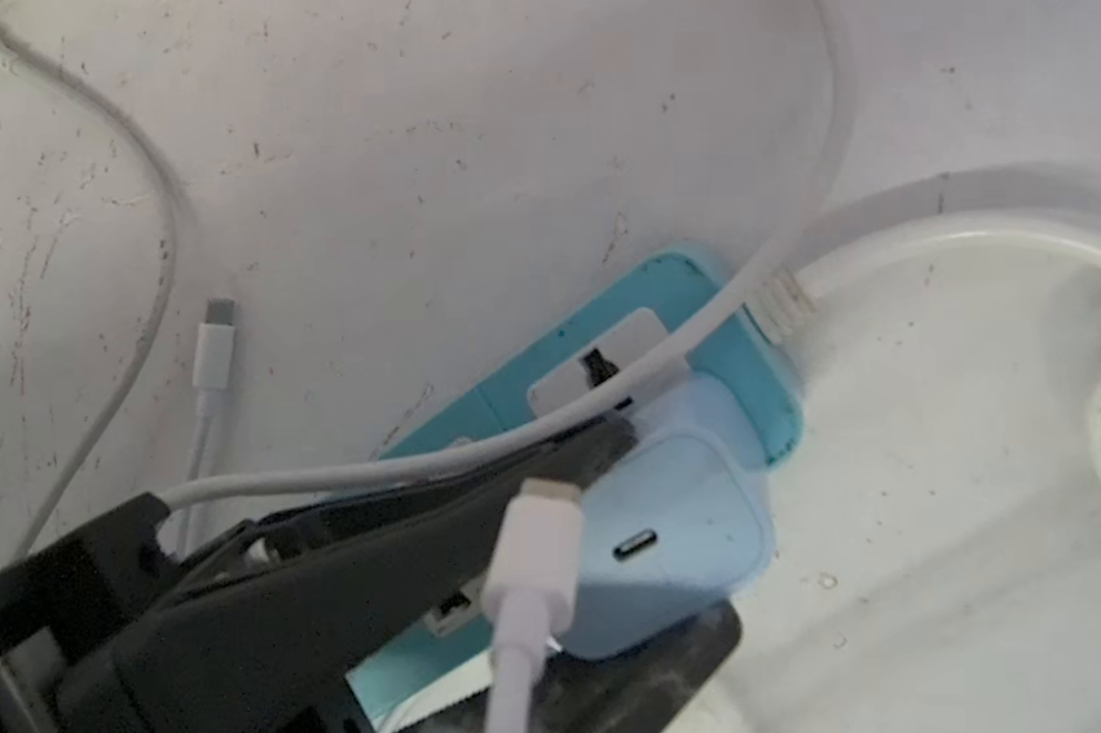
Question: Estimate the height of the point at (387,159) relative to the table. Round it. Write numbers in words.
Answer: zero centimetres

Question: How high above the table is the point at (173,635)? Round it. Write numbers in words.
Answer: twelve centimetres

